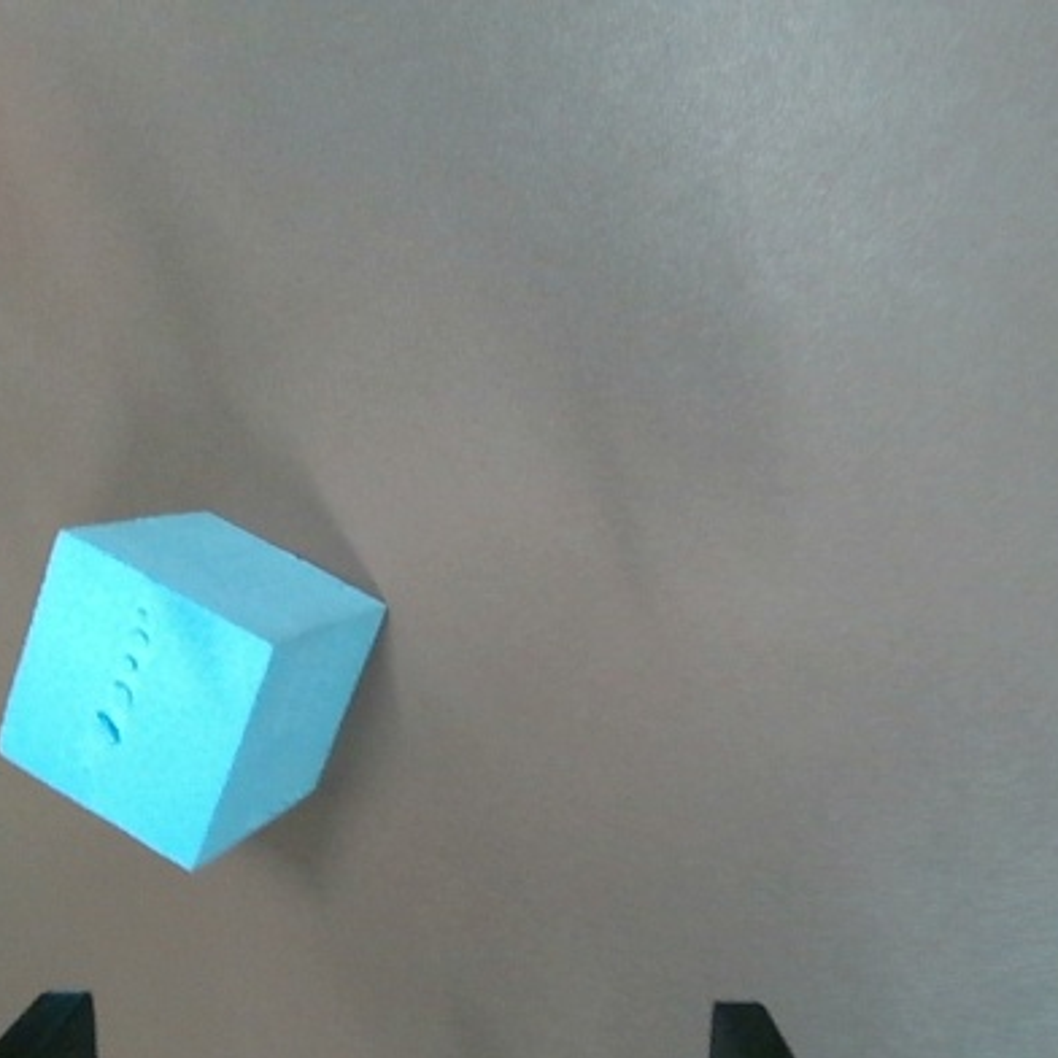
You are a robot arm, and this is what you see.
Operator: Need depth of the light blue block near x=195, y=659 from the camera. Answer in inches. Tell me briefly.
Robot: Close to 8.9 inches.
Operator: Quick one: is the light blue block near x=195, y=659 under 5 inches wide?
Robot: Yes.
